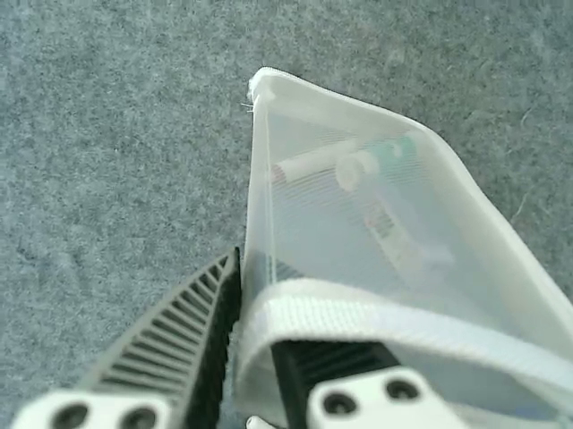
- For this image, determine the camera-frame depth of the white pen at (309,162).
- 10.4 inches.
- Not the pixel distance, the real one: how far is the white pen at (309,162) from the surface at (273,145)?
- 1.1 inches.
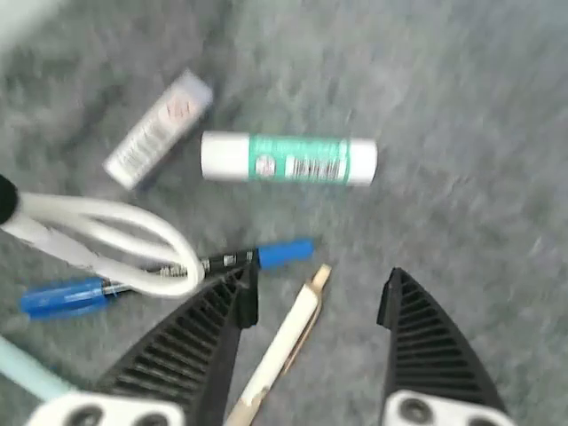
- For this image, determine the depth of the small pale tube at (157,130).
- 7.6 inches.
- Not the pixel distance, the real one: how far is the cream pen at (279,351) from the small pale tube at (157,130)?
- 4.8 inches.
